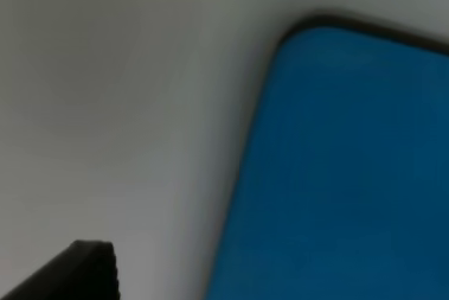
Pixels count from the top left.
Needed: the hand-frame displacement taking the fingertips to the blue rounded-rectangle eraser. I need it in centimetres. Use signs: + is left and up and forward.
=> (-0.9, 1.5, 1.6)
